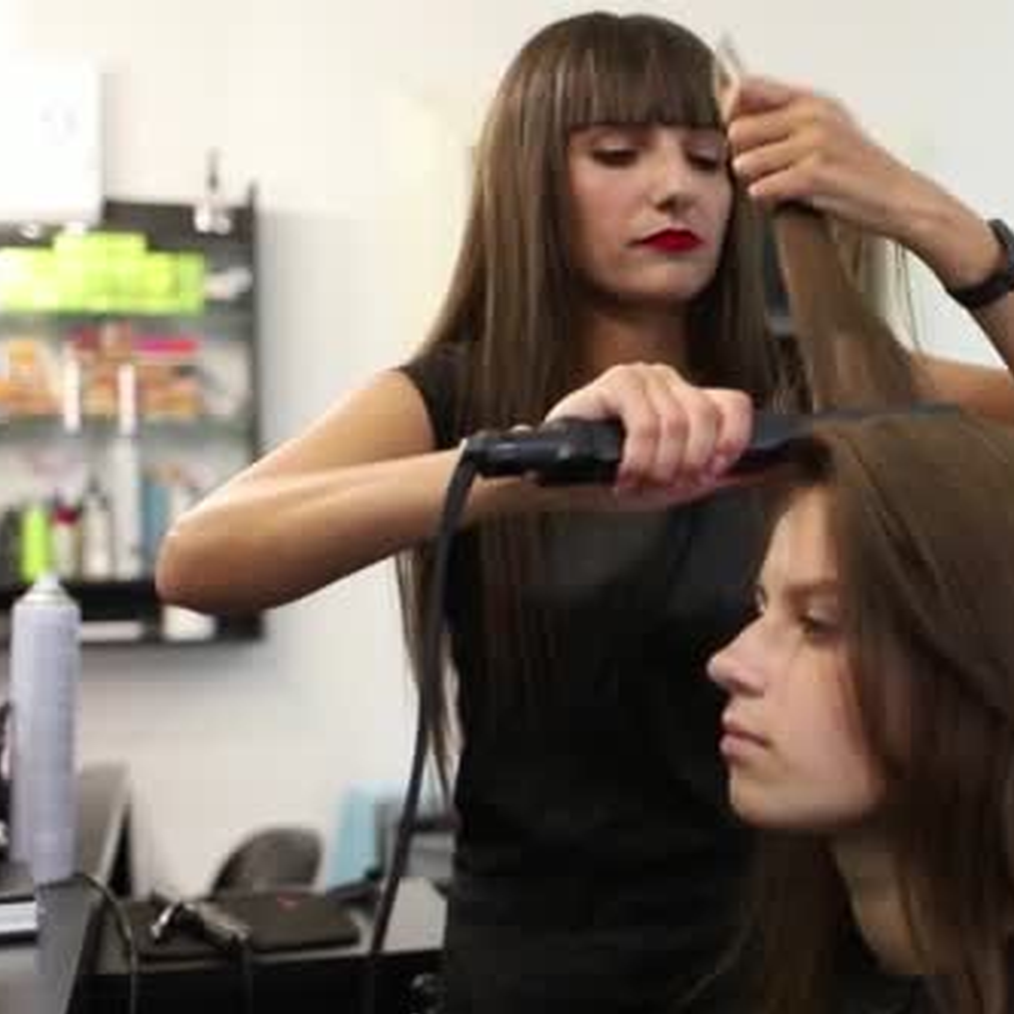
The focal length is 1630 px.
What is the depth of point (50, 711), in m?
1.32
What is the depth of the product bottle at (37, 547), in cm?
253.5
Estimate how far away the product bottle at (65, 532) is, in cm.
255.7
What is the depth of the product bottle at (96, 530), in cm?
257.6
